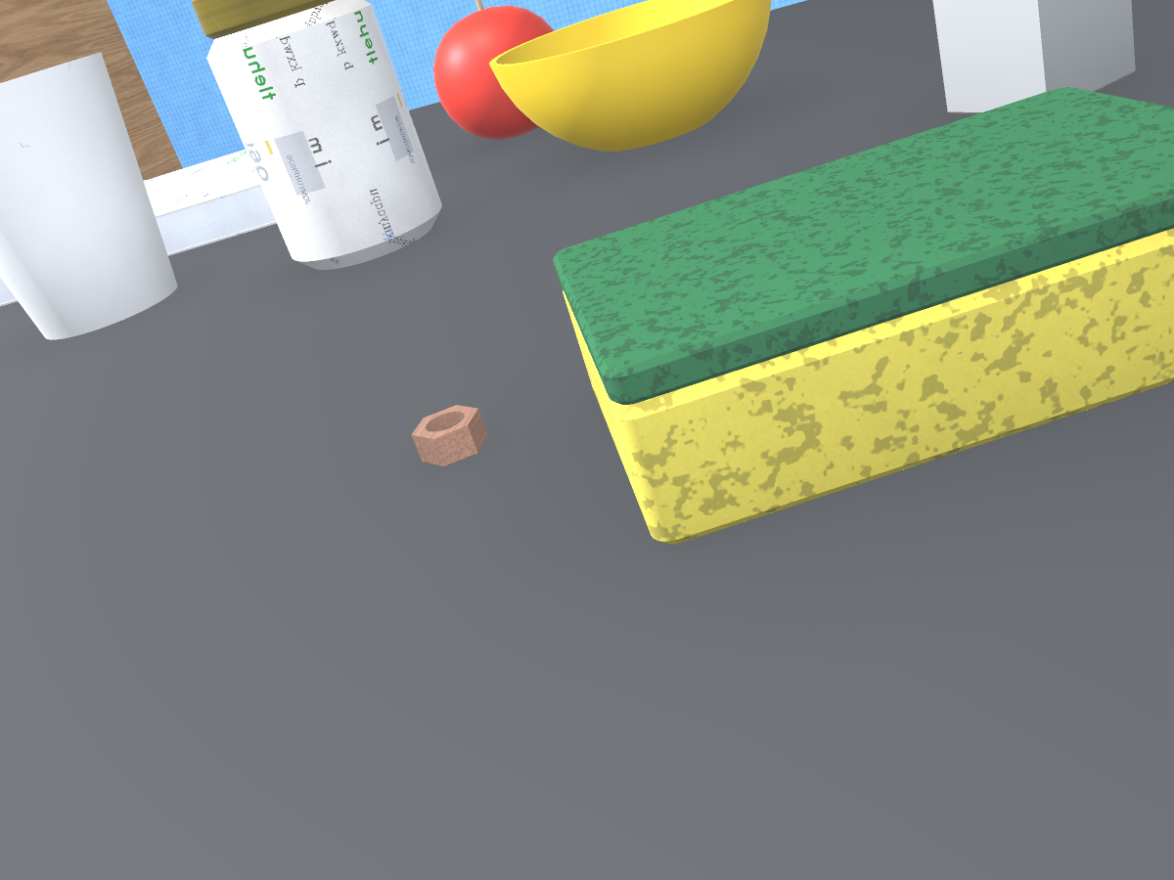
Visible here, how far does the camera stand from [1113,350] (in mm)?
162

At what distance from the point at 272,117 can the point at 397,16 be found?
3.425 meters

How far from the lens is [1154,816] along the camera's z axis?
4.03 inches

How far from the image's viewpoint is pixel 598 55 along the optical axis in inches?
15.26

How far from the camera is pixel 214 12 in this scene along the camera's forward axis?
35.7cm

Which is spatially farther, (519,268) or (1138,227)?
(519,268)

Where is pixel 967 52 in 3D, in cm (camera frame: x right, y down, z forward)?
(11.7, -11.9, 32.7)

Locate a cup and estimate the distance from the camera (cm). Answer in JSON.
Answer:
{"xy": [74, 203], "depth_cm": 40.1}

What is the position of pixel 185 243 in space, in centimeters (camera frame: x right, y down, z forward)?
(-19.6, -9.6, 52.2)

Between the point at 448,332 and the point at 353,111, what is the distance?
122 millimetres

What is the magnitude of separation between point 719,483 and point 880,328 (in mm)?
33

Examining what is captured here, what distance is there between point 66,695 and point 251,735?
4.7cm

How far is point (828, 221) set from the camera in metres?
0.184

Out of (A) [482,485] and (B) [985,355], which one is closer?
(B) [985,355]

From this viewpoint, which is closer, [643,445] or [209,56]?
[643,445]

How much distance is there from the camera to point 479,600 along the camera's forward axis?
0.170 metres

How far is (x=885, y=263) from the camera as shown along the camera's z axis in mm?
160

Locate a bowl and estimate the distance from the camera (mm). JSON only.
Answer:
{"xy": [636, 70], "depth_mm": 391}

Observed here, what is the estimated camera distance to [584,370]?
9.52 inches
